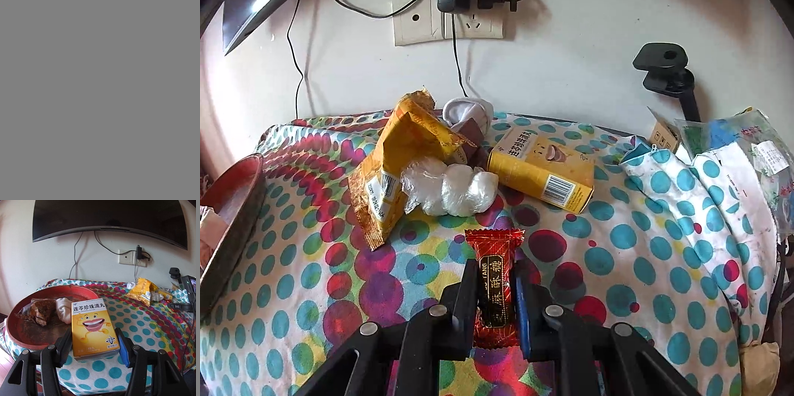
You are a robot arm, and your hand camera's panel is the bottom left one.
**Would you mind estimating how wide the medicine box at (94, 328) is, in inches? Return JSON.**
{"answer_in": 1.9}

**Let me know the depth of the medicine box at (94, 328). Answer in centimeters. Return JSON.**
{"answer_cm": 10.7}

